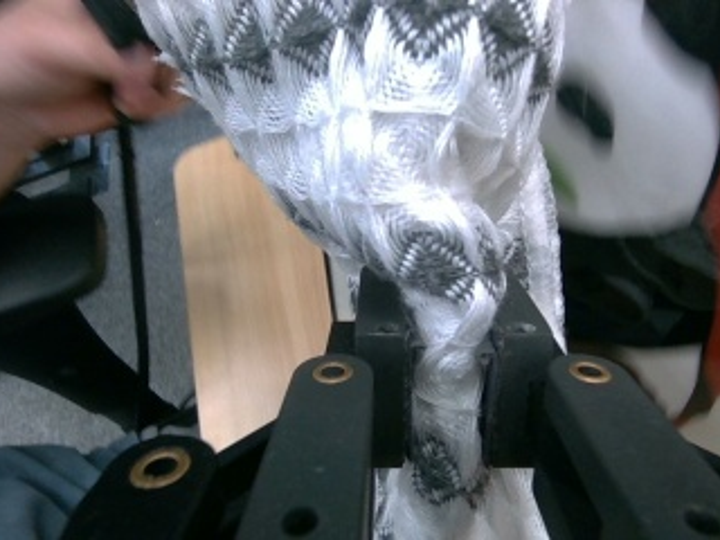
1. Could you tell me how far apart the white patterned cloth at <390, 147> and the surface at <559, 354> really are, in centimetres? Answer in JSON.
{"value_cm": 4.3}
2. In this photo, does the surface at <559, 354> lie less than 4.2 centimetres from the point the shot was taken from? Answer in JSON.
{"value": false}
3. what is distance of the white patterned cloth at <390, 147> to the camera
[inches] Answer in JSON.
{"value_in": 2.9}
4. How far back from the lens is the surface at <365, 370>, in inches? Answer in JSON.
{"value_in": 2.8}
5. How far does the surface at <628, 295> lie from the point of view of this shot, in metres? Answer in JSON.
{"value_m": 0.127}
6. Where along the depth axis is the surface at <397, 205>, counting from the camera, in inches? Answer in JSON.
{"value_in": 3.0}
